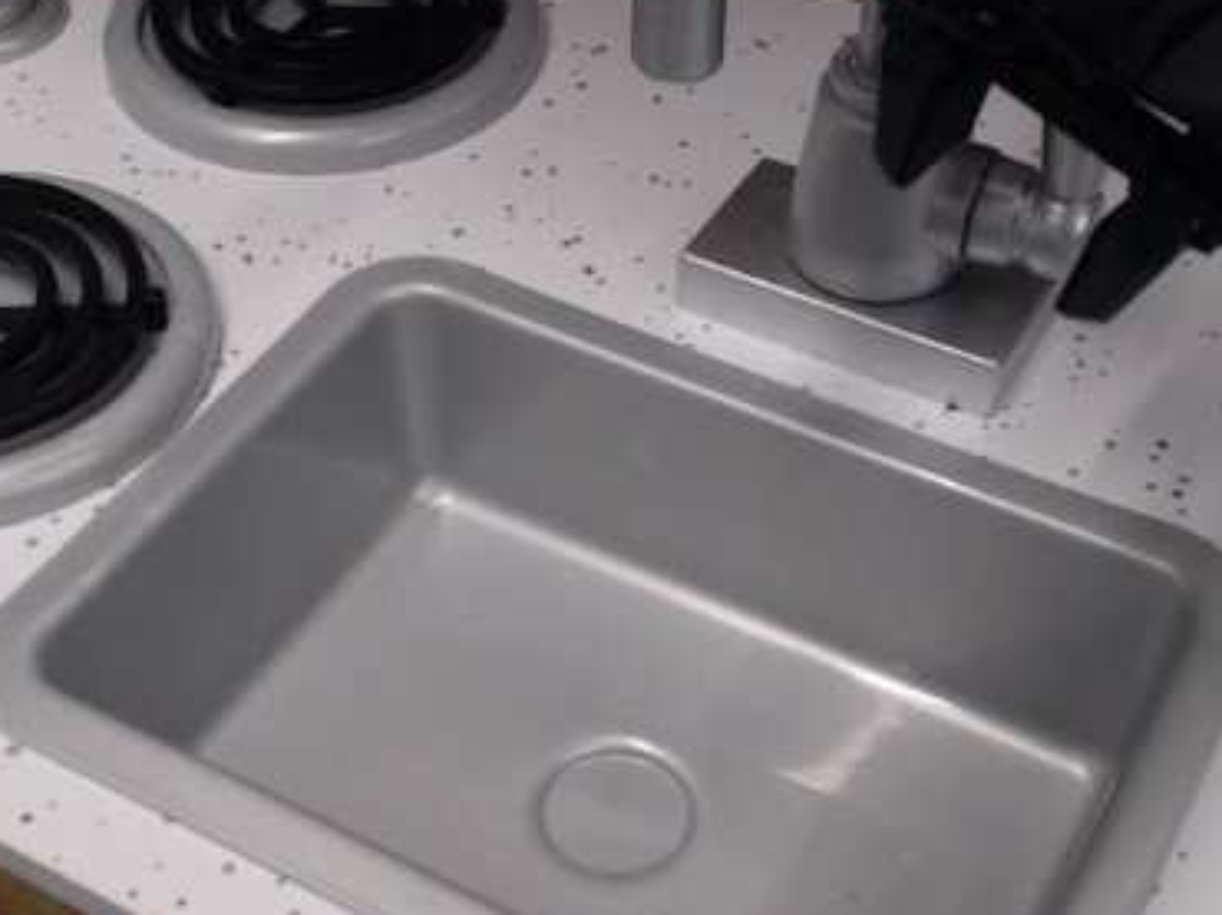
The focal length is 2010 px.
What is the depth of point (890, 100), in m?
0.45
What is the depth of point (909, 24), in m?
0.43
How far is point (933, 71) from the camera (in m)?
0.43
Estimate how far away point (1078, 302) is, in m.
0.44
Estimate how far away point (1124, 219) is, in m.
0.42
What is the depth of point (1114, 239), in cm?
42.1
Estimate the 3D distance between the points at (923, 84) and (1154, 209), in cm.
5.9
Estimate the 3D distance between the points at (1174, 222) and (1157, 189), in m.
0.008
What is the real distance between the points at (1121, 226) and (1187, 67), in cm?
3.5
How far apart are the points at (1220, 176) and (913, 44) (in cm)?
7.1
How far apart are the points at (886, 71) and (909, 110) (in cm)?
1.0
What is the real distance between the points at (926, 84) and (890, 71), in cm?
1.0
